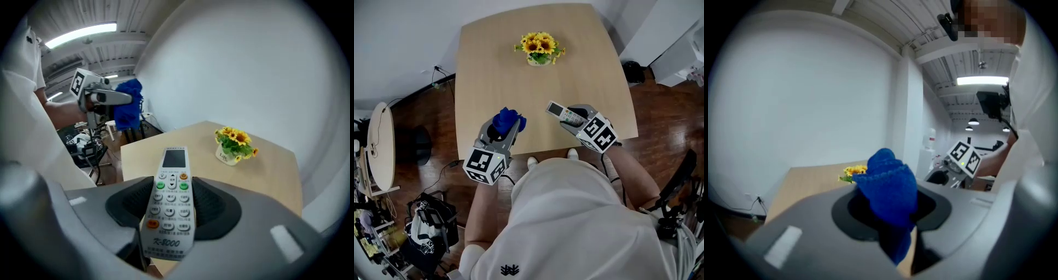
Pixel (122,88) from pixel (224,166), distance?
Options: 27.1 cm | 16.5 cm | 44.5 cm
44.5 cm
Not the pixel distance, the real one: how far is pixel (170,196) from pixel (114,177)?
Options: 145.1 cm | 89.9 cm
145.1 cm
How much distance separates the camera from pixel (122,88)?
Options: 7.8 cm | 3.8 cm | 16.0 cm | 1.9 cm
16.0 cm
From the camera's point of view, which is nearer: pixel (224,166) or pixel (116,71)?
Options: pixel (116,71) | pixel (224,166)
pixel (224,166)
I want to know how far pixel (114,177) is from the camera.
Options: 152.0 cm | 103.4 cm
103.4 cm
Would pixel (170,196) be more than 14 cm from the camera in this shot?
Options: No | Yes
No
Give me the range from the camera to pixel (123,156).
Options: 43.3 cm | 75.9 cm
43.3 cm
